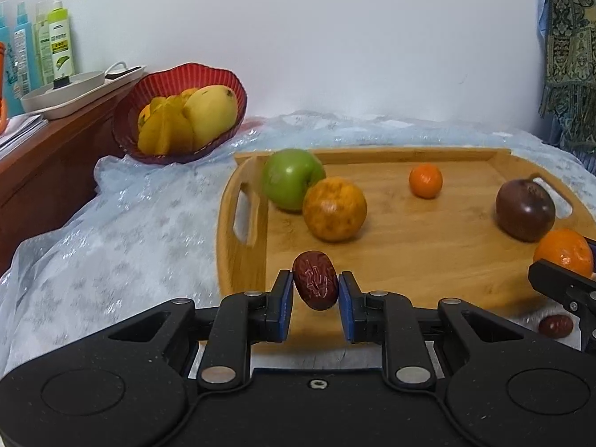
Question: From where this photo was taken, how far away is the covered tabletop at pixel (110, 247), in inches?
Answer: Roughly 11.3 inches.

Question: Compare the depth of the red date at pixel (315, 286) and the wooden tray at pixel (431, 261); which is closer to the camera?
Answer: the red date

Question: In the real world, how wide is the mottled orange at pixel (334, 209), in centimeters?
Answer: About 5.3 centimeters.

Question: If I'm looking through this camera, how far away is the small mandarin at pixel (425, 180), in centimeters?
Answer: The small mandarin at pixel (425, 180) sits about 32.7 centimeters away.

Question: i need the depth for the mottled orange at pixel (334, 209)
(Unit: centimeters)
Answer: It's 25.6 centimeters away.

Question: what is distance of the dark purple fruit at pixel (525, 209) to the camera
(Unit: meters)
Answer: Maybe 0.259 meters.

